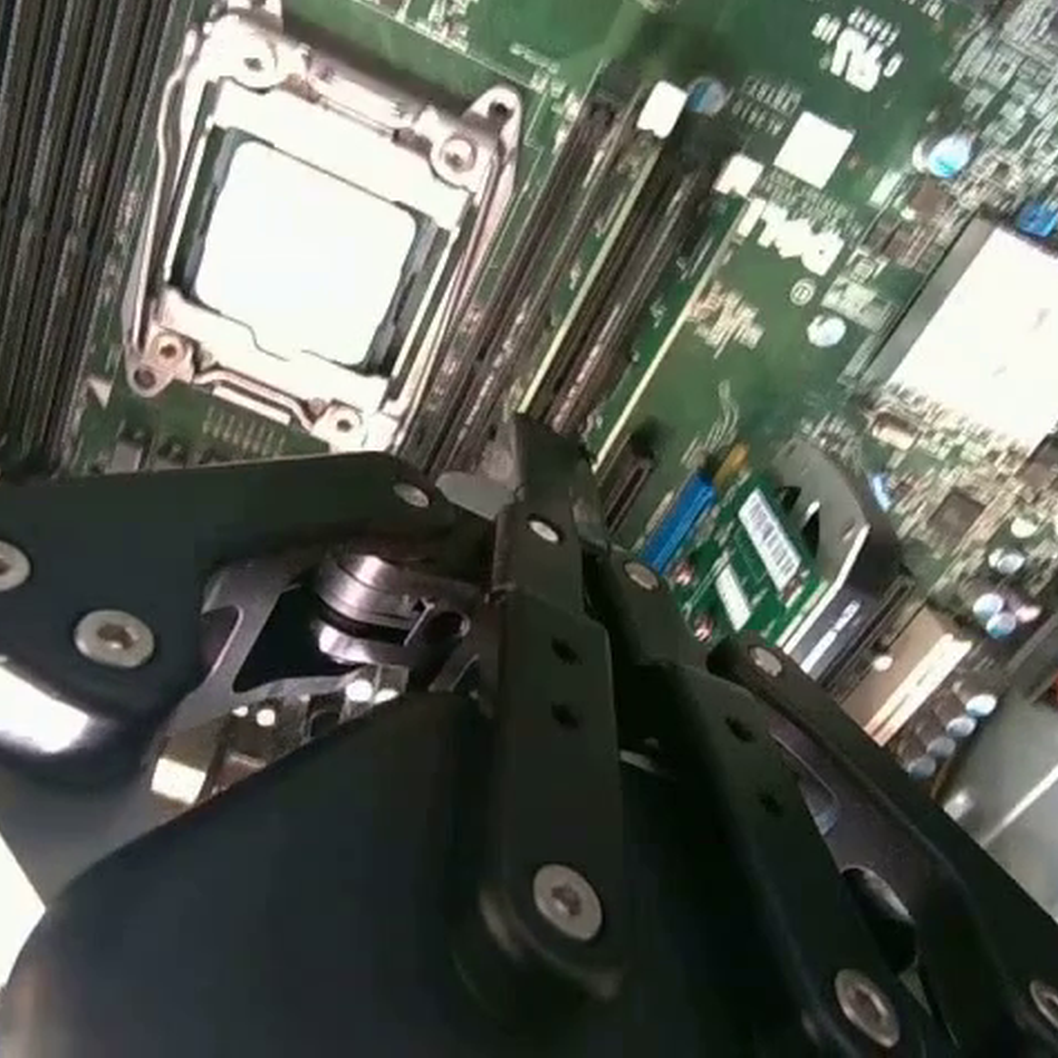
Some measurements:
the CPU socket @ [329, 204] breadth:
75 mm
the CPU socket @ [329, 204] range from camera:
198 mm
